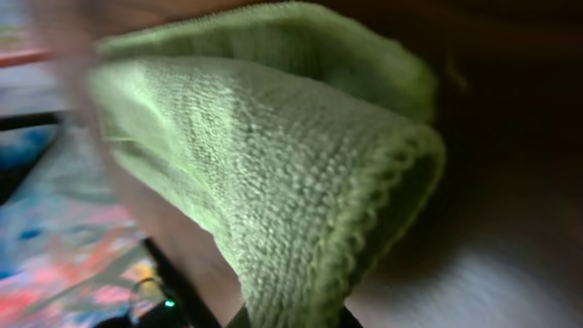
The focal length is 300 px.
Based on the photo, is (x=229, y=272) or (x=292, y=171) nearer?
(x=292, y=171)

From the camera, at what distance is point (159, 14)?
0.472 ft

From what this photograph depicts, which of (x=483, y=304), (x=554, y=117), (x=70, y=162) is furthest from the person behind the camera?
(x=70, y=162)

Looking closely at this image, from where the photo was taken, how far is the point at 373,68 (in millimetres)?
71

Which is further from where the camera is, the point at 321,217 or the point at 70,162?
the point at 70,162

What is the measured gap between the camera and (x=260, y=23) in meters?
0.093

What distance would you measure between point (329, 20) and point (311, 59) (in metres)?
0.013

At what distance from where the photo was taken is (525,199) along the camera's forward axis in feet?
0.190

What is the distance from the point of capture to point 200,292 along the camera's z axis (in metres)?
0.432

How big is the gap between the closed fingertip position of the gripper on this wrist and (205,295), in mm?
375

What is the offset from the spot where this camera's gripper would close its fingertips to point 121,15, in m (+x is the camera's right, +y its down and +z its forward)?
(-0.106, -0.128, 0.091)

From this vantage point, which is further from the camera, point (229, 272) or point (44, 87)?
point (44, 87)

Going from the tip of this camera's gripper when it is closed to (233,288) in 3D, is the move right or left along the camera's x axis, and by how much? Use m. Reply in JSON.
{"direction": "left", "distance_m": 0.052}

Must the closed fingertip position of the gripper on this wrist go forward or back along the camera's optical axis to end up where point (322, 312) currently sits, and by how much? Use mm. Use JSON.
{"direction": "back", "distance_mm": 38}

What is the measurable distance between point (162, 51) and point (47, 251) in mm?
1322

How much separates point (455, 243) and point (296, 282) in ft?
0.137

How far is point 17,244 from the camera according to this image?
1045 millimetres

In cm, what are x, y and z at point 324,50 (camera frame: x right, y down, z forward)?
(1.0, -3.0, 7.9)

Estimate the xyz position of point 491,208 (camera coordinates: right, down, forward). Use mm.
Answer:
(44, 10, 63)

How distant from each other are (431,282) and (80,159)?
1.313m

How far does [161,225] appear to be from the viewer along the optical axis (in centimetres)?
44.3

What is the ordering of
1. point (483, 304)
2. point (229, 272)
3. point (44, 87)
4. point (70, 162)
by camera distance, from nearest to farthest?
point (483, 304) → point (229, 272) → point (44, 87) → point (70, 162)

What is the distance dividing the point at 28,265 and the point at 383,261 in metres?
1.425

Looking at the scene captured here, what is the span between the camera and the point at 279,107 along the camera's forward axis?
76 millimetres

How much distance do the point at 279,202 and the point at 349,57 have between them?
40 mm

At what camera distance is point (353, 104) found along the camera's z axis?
70 millimetres

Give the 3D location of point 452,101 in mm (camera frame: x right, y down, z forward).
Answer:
(34, -13, 60)
